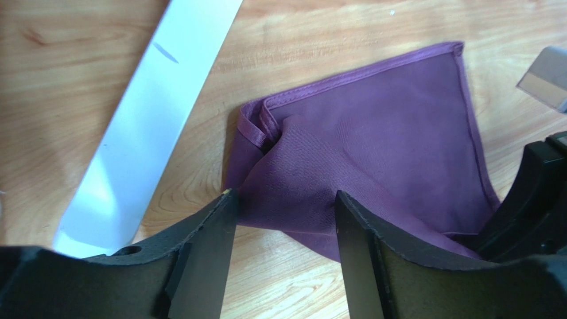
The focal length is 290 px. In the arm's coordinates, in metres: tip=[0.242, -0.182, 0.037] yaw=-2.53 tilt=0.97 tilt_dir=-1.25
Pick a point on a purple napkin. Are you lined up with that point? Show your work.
Purple napkin: pixel (366, 133)
Going straight down, the gripper lands at: (286, 198)
Offset right in the image ≈ 0.075 m
Offset up in the image ≈ 0.042 m
Image right, in the arm's axes = (cos(yaw), sin(yaw)) = (cos(-2.53), sin(-2.53)) = (-0.819, -0.574)
Image up, in the arm's axes = (-sin(yaw), cos(yaw)) = (0.574, -0.819)
Move = offset right × image right + offset up × image up = 0.075 × (-0.819, -0.574) + 0.042 × (0.574, -0.819) = (-0.037, -0.077) m
Goal = tip + move = (0.242, -0.182) + (-0.037, -0.077) = (0.205, -0.259) m
Length of the move = √((-0.037)² + (-0.077)²) = 0.085 m
Lined up (within 0.02 m)? 0.085 ≥ 0.02, so no
